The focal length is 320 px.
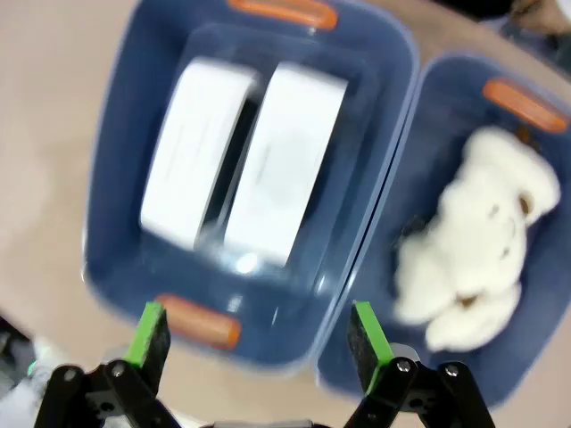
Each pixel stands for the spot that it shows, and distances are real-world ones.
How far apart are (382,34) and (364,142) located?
3.58 inches

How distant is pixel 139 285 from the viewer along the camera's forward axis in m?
0.28

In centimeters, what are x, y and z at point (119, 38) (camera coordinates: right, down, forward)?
(-17.9, -19.6, 27.6)

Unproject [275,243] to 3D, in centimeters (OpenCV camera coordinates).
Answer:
(-0.8, 1.8, 24.4)

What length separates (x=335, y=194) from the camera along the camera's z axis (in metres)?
0.28

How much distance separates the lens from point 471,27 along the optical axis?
230mm

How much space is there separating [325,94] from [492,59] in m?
0.18

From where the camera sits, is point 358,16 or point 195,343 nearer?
point 358,16

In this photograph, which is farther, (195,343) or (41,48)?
(41,48)

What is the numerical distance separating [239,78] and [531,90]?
208 mm

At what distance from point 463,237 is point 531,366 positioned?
145mm

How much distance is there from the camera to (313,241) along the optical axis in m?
0.29

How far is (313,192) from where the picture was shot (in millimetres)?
280

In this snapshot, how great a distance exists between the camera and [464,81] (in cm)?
20.3

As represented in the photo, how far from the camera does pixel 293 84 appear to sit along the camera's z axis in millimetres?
213

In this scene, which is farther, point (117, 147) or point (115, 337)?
point (115, 337)

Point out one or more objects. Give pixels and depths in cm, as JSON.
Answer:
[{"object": "clocks", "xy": [285, 160], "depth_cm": 22.9}]

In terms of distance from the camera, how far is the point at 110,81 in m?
0.19
